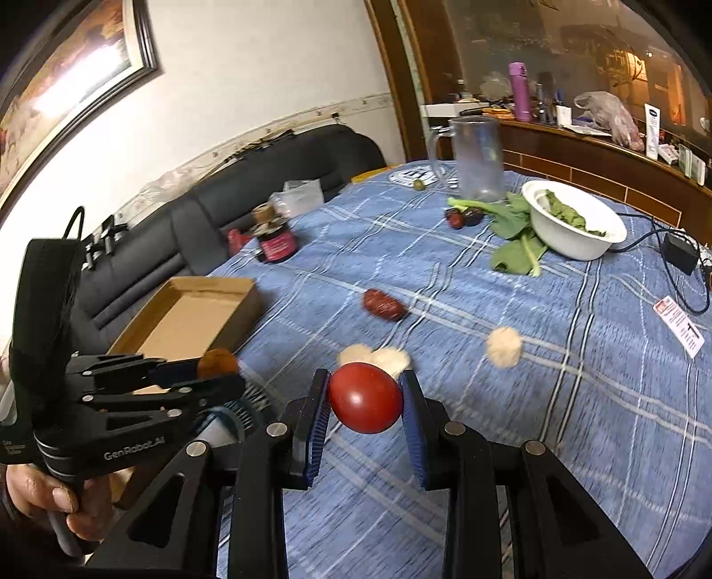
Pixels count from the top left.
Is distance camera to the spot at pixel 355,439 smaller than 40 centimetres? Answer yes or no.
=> yes
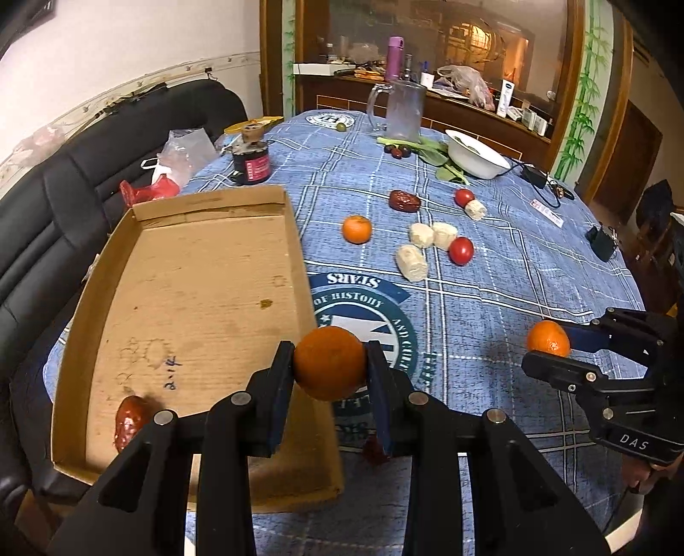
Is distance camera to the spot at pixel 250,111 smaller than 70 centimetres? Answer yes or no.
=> no
